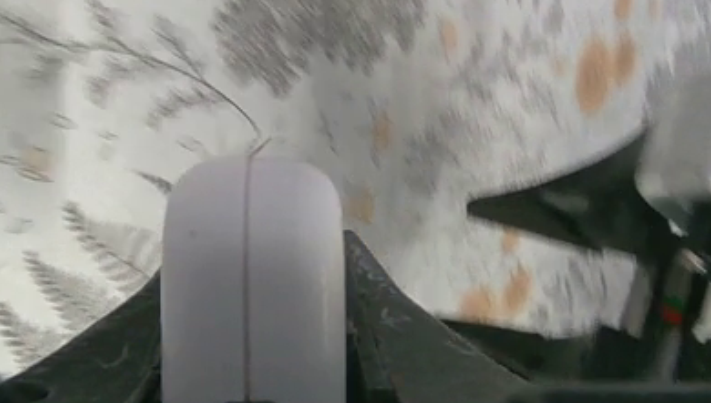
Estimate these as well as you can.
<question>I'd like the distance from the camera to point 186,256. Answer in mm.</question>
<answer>71 mm</answer>
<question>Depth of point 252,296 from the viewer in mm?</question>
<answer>70 mm</answer>
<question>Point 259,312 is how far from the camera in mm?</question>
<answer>71 mm</answer>
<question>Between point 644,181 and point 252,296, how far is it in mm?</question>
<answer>177 mm</answer>
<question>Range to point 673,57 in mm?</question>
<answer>572 mm</answer>
